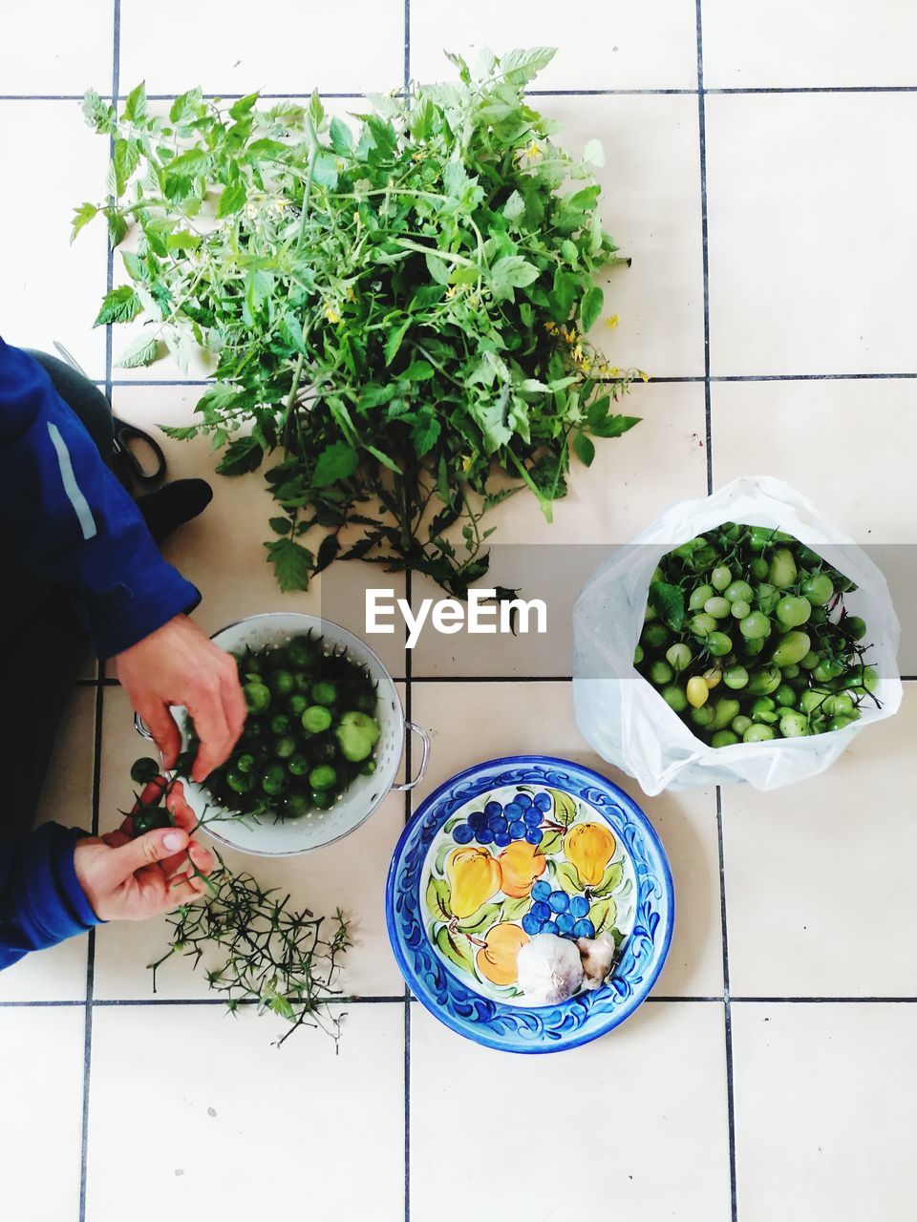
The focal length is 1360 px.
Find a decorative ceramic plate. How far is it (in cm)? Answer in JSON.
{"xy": [522, 893], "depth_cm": 142.2}
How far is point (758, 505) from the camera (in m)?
1.304
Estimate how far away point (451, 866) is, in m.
1.427
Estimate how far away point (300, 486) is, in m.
1.393
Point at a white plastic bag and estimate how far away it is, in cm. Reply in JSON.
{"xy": [647, 712], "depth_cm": 129.1}
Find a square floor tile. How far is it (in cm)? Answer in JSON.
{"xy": [557, 733], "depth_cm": 144.2}
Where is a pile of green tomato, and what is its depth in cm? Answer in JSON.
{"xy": [755, 640], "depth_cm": 129.5}
